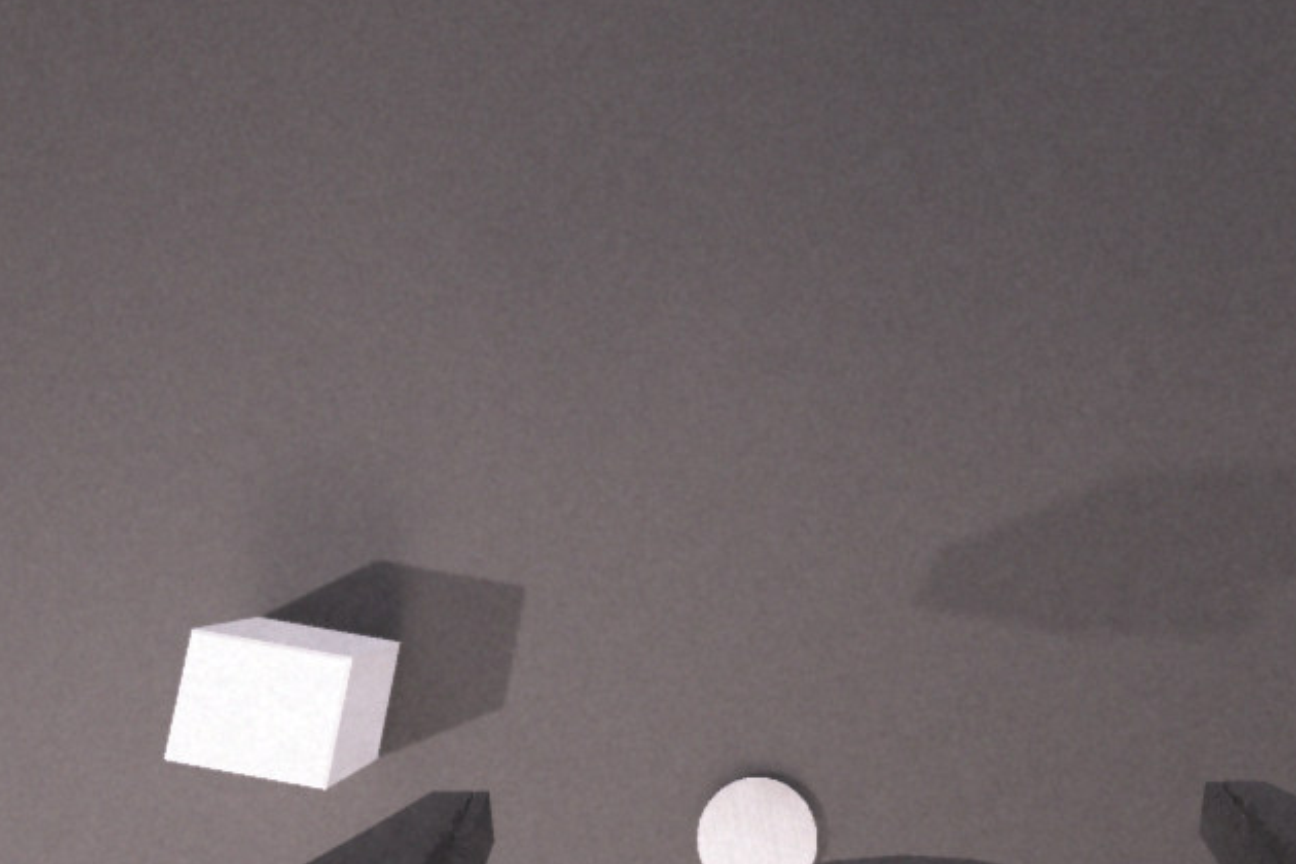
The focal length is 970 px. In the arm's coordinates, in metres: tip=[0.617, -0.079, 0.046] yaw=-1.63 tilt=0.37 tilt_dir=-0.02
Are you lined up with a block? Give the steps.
Block: pixel (282, 700)
Spot straight below the gripper: (824, 723)
Offset right in the image ≈ -0.106 m
Offset up in the image ≈ 0.011 m
Image right, in the arm's axes = (cos(yaw), sin(yaw)) = (cos(-1.63), sin(-1.63)) = (-0.059, -0.998)
Image up, in the arm's axes = (-sin(yaw), cos(yaw)) = (0.998, -0.059)
Move = offset right * image right + offset up * image up = -0.106 * (-0.059, -0.998) + 0.011 * (0.998, -0.059) = (0.017, 0.105) m
Goal = tip + move = (0.617, -0.079) + (0.017, 0.105) = (0.634, 0.026) m
Distance to move = sqrt(0.017^2 + 0.105^2) = 0.106 m
Lined up (within 0.02 m)? 0.106 >= 0.02, so no
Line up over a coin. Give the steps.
Coin: pixel (756, 832)
Spot straight below the gripper: (824, 723)
Offset right in the image ≈ -0.016 m
Offset up in the image ≈ -0.021 m
Image right, in the arm's axes = (cos(yaw), sin(yaw)) = (cos(-1.63), sin(-1.63)) = (-0.059, -0.998)
Image up, in the arm's axes = (-sin(yaw), cos(yaw)) = (0.998, -0.059)
Move = offset right * image right + offset up * image up = -0.016 * (-0.059, -0.998) + (-0.021) * (0.998, -0.059) = (-0.020, 0.017) m
Goal = tip + move = (0.617, -0.079) + (-0.020, 0.017) = (0.597, -0.062) m
Distance to move = sqrt((-0.020)^2 + 0.017^2) = 0.026 m
Already lined up (within 0.02 m)? 0.026 >= 0.02, so no
